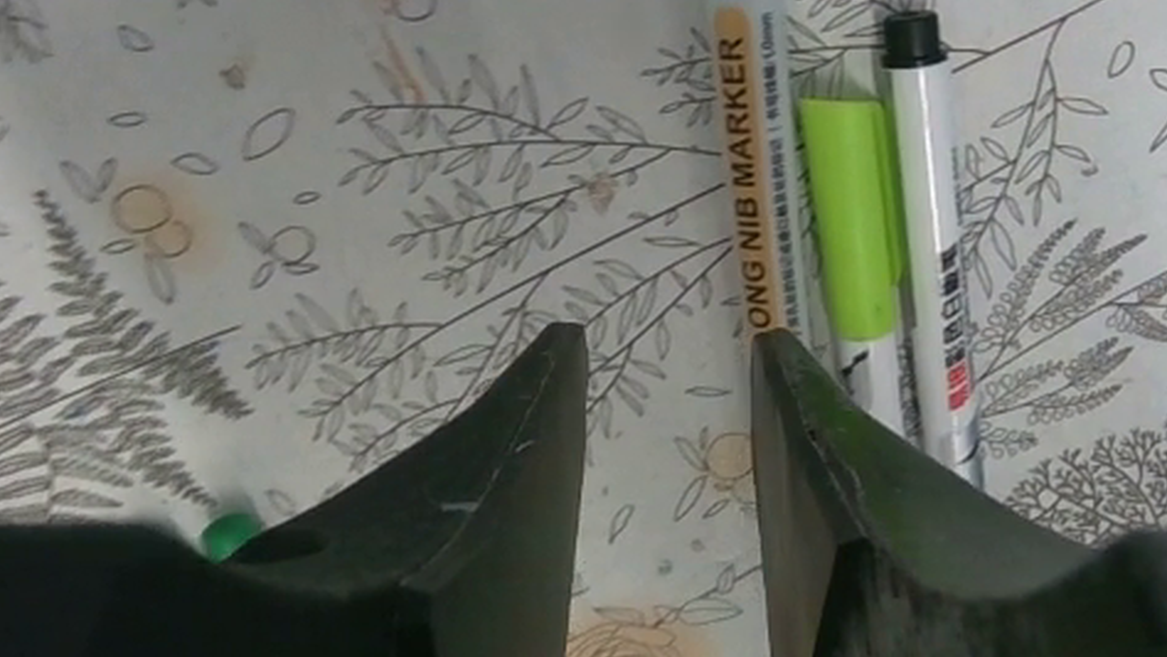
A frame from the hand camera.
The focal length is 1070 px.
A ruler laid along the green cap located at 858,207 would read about 4cm.
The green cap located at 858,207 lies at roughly 17cm from the camera.
